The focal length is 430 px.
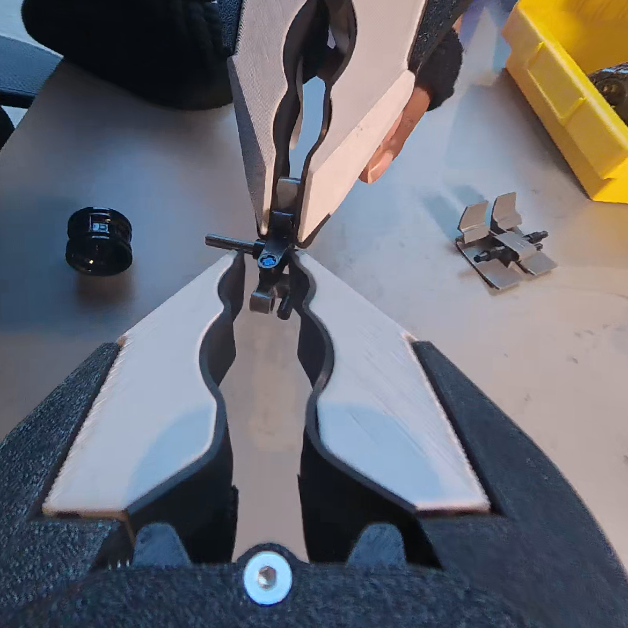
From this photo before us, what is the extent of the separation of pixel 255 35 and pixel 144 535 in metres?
0.154

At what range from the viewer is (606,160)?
319mm

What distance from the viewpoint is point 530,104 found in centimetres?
40.8

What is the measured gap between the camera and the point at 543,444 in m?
0.230

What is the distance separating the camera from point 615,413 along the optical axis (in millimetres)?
252

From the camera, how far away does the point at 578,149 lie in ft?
1.170

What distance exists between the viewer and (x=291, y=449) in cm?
19.5

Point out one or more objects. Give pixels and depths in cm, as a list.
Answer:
- blue pin (267,261): 14.3 cm
- grey panel sub-assembly (502,249): 28.2 cm
- grey connector (261,301): 14.2 cm

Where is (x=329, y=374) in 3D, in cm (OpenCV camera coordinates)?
(0.3, 1.3, 9.3)

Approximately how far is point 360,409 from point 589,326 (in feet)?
0.834

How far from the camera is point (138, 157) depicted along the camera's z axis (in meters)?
0.263

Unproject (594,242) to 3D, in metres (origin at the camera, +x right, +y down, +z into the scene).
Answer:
(0.196, -0.052, 0.327)

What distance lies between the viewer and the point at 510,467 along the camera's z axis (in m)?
0.073
